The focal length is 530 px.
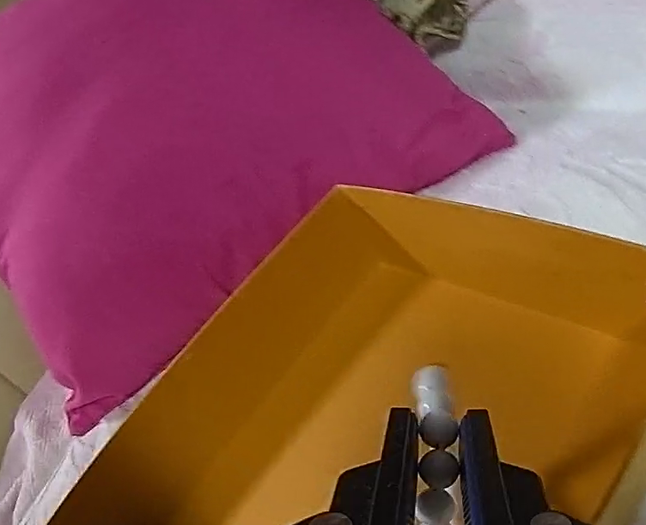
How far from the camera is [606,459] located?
170mm

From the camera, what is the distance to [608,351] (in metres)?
0.201

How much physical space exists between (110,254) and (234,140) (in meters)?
0.103

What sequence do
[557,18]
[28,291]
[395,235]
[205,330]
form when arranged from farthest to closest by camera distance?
1. [557,18]
2. [28,291]
3. [395,235]
4. [205,330]

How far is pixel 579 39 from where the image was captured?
378mm

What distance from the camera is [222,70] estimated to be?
1.082ft

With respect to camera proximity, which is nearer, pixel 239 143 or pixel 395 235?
pixel 395 235

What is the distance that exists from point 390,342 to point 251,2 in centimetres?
26.0

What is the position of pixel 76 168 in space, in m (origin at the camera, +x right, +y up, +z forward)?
(-0.160, 0.059, 0.307)

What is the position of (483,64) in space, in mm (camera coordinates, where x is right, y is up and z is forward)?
(138, 182, 438)

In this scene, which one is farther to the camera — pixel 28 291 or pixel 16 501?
pixel 16 501

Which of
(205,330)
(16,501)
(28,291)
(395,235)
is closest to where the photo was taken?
(205,330)

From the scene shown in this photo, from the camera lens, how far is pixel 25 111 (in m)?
0.317

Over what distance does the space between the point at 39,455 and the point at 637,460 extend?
0.397 meters

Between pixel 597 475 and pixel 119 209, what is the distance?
0.290 metres

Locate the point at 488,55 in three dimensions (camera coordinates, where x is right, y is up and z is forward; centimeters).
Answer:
(14.2, 18.9, 43.4)

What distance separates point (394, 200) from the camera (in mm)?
260

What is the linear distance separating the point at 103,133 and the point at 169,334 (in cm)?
13.5

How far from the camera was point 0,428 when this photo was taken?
1.236ft

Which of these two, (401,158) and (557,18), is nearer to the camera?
(401,158)

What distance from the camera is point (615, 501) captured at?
11.7 cm

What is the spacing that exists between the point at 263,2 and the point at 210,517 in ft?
1.095

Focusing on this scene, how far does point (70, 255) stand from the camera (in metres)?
0.305
